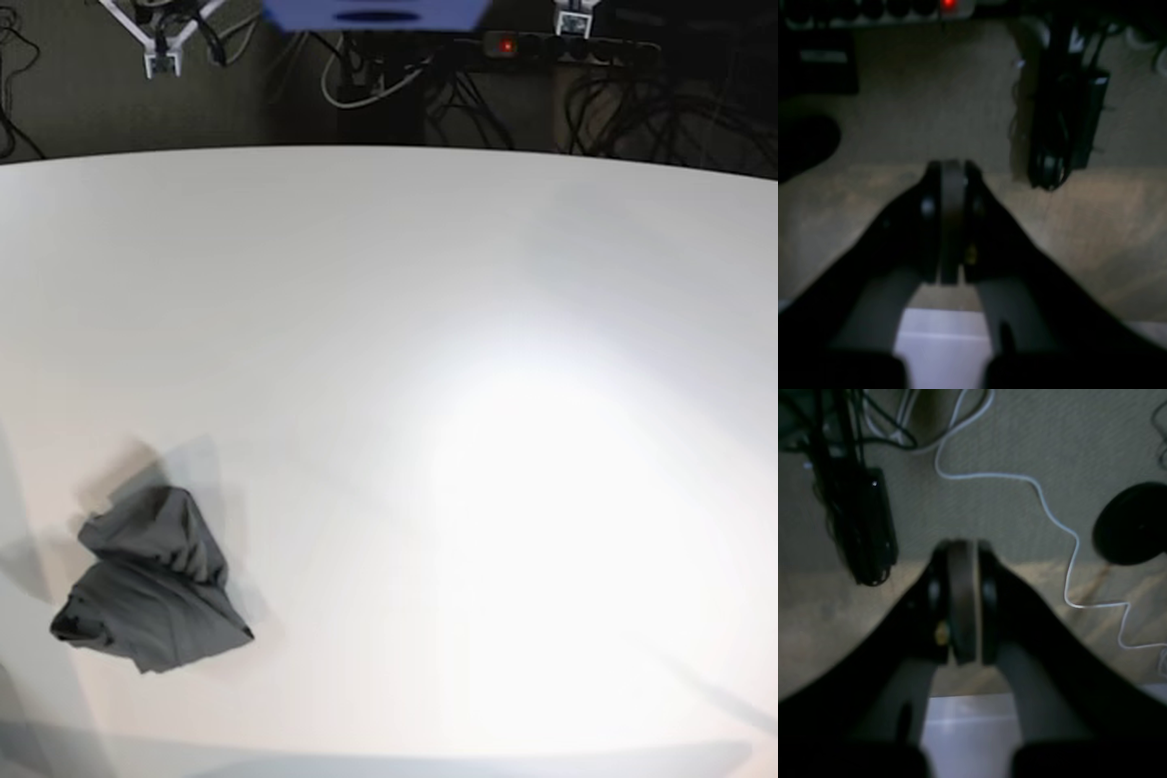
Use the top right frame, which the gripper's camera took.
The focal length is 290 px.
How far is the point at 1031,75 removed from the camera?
650 millimetres

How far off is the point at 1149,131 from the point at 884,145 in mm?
647

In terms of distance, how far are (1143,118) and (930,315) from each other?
93.2 centimetres

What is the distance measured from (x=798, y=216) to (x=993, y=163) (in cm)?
63.9

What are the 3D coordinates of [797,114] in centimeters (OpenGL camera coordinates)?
(-43.8, 19.9, -69.6)

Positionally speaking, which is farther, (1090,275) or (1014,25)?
(1090,275)

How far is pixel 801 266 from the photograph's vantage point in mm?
1027

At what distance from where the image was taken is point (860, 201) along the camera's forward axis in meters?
0.855

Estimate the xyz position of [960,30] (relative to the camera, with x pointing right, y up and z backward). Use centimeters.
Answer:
(-2.5, 33.4, -60.0)

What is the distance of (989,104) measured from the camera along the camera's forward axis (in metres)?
0.686

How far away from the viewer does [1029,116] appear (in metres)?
0.707

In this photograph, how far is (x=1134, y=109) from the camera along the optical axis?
0.701 metres

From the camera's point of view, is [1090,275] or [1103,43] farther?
[1090,275]

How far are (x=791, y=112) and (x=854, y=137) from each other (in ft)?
0.528

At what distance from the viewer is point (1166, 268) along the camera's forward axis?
100.0 cm

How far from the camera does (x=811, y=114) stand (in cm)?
69.8

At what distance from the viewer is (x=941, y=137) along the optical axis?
0.738 metres

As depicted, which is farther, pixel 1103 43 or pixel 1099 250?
pixel 1099 250

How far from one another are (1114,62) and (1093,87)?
0.383ft

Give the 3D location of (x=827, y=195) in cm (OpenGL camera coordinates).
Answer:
(-43.5, -0.3, -84.2)

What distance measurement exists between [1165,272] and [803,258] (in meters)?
1.232
